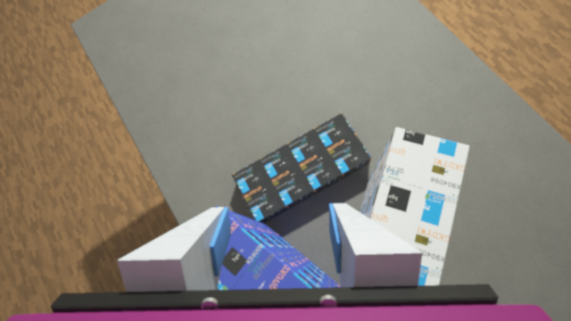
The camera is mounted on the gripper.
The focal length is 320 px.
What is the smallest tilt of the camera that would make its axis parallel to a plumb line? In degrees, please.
17
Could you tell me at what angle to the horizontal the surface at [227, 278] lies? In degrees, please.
0
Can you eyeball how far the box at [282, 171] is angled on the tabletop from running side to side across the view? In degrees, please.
28
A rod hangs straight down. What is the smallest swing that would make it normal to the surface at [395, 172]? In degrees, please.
0
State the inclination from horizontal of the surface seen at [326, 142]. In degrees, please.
0
